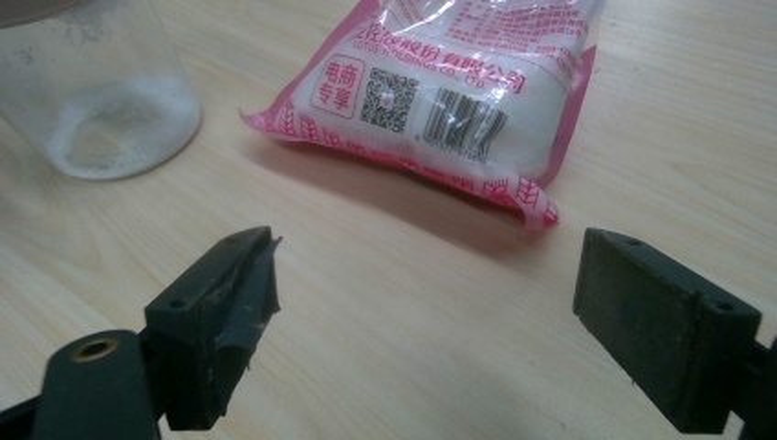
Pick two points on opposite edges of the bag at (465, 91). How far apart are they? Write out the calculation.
True size ≈ 12.7 cm
Edge pixels: (313, 57), (577, 117)
Apparent size = √((577 − 313)² + (117 − 57)²) = 271 px
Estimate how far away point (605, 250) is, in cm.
8.4
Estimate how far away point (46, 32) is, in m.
0.163
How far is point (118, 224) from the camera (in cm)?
18.4
